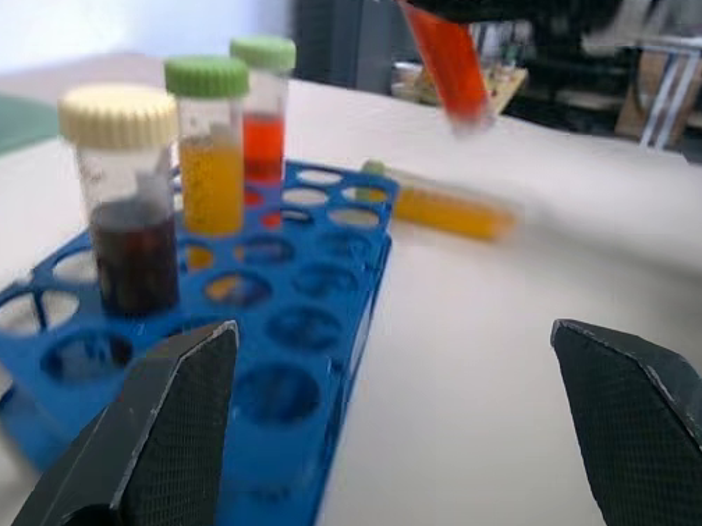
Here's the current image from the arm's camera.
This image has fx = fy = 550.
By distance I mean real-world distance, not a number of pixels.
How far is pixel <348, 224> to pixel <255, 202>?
approximately 5.8 centimetres

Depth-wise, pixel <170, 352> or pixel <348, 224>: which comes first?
pixel <170, 352>

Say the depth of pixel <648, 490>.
approximately 7.0 centimetres

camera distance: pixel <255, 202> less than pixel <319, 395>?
no

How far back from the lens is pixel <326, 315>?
approximately 21.7 centimetres

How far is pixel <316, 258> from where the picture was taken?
approximately 25.3 centimetres

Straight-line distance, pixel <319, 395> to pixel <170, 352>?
approximately 9.9 centimetres

